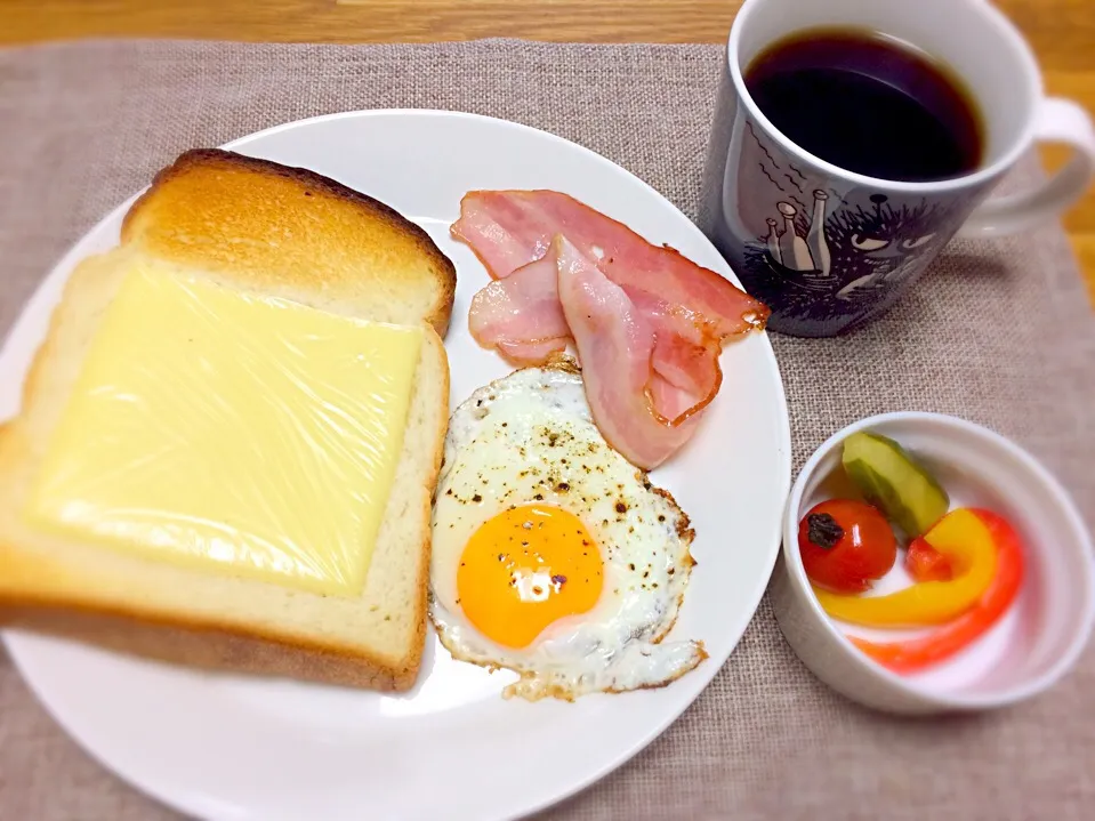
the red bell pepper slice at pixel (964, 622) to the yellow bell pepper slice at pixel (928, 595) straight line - 1.1 cm
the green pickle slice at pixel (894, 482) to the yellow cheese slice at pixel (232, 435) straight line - 16.7 cm
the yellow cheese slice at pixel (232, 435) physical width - 8.6 cm
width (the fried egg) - 6.8 cm
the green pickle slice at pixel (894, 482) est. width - 1.5 cm
